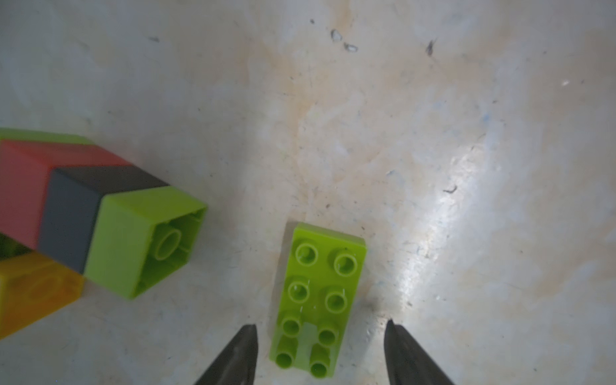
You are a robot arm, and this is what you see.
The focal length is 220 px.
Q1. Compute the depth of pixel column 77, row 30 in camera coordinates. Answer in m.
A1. 0.098 m

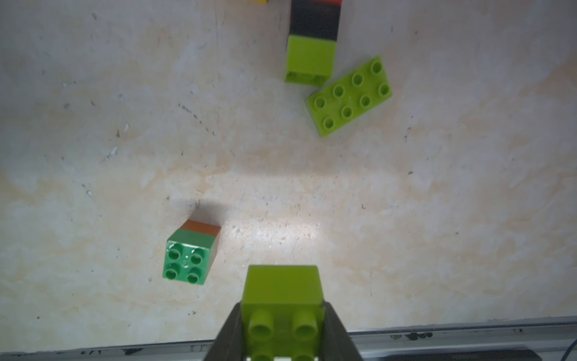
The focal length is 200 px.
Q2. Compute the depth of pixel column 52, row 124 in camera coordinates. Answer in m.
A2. 0.161 m

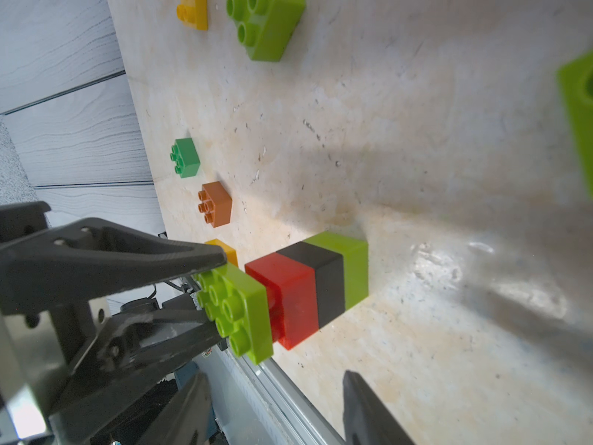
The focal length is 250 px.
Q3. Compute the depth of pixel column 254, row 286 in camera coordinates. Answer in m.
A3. 0.097 m

